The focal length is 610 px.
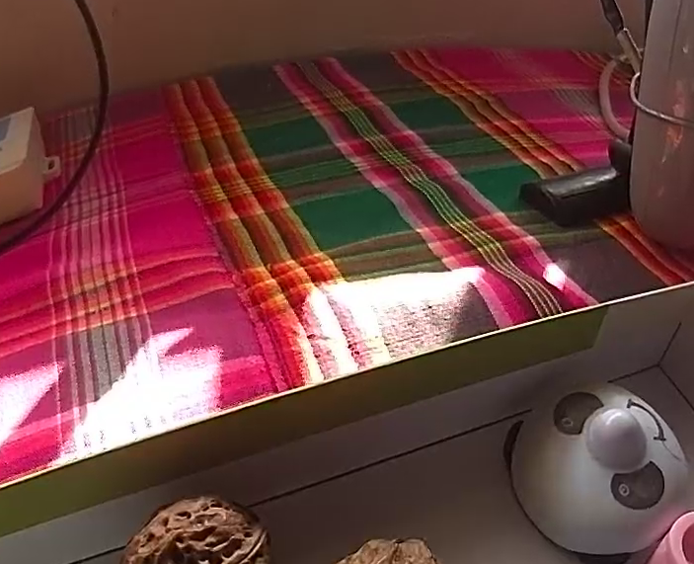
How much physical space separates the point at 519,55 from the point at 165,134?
0.809ft

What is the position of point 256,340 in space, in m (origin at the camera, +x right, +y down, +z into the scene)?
(-0.027, 0.017, 0.179)

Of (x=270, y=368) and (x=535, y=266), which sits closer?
(x=270, y=368)

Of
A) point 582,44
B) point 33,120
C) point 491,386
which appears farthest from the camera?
point 582,44

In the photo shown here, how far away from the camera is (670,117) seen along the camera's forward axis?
187mm

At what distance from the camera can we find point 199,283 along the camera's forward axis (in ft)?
0.659

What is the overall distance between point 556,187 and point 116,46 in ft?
0.858

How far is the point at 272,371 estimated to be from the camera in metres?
0.168

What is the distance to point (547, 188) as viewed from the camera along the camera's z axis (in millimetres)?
236

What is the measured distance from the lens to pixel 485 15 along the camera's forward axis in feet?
1.297

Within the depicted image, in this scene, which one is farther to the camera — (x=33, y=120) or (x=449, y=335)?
(x=33, y=120)

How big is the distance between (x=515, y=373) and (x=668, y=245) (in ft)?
0.402

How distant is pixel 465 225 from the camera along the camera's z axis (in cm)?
22.9

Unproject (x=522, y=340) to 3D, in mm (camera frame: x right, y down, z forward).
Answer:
(39, 12, 133)

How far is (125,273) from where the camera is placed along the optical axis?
0.206 meters

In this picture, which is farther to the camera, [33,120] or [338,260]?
[33,120]

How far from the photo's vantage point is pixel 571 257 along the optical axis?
21.5 centimetres

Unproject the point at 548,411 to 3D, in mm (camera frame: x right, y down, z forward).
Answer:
(48, 30, 137)

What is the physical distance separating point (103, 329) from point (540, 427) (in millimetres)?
135

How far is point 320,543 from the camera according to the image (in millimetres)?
126

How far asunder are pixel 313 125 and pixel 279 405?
20.7 cm

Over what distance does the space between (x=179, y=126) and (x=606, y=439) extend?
0.257 meters

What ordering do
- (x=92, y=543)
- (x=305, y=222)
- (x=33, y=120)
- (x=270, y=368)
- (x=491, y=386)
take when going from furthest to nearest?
(x=33, y=120)
(x=305, y=222)
(x=270, y=368)
(x=491, y=386)
(x=92, y=543)
